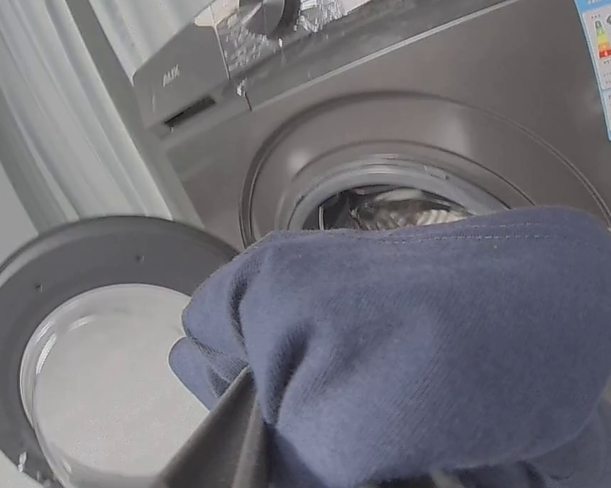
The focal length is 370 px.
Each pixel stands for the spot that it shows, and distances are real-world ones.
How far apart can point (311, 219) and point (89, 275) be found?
27.7 centimetres

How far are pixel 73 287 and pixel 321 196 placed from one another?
1.040ft

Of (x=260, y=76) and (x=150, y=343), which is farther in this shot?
(x=150, y=343)

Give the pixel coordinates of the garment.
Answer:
[424,338]

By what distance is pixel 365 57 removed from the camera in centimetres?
27.4

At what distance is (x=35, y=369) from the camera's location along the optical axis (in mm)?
397

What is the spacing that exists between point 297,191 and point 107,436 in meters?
0.42

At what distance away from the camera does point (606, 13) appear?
16.5 centimetres

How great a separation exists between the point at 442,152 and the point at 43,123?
2.39 meters

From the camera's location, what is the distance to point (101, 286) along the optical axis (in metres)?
0.42

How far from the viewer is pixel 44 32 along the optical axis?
1295mm

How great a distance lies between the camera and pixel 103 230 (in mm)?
413

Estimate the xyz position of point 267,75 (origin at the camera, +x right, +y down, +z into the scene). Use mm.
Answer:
(-37, -164, 335)

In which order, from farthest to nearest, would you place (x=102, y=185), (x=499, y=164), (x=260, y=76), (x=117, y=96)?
(x=102, y=185)
(x=117, y=96)
(x=260, y=76)
(x=499, y=164)

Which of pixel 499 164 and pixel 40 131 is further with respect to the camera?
pixel 40 131

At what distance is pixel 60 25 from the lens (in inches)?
46.82

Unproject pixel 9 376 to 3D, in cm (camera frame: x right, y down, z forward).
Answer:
(-37.0, 18.7, 38.8)

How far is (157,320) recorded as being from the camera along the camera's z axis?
0.45m
